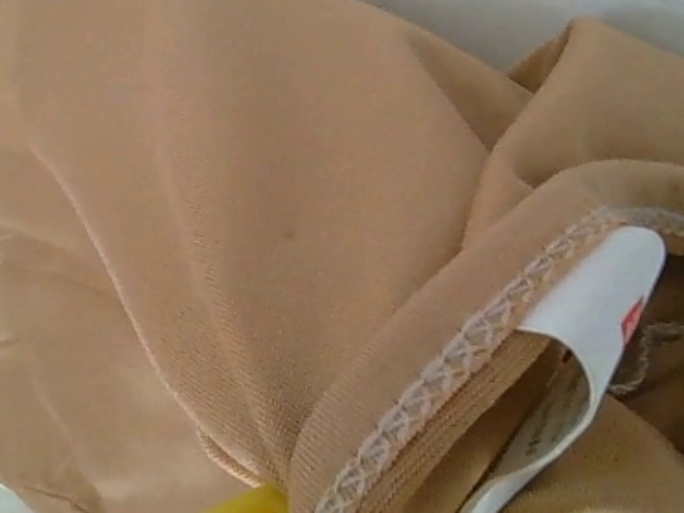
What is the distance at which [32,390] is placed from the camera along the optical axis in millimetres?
324

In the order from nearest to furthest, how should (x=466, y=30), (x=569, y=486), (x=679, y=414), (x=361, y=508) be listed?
(x=361, y=508), (x=569, y=486), (x=679, y=414), (x=466, y=30)

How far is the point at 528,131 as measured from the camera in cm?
12.0

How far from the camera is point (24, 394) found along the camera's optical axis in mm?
328

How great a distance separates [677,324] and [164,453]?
0.198m

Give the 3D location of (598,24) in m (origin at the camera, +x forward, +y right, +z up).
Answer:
(0.132, 0.046, 0.042)

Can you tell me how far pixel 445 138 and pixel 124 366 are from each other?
186mm

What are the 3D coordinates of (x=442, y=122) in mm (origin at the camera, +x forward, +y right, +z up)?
(134, 18, 25)

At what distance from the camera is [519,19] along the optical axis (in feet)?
0.481

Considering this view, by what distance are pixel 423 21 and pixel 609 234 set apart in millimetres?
90

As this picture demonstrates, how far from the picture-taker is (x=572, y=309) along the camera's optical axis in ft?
0.261

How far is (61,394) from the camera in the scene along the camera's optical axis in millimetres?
308

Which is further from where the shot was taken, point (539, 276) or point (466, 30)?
point (466, 30)

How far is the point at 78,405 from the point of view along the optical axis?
0.301 meters

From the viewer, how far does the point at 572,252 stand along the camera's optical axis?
0.084 meters

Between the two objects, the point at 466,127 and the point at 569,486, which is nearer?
the point at 569,486

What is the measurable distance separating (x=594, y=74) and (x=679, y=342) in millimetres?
49

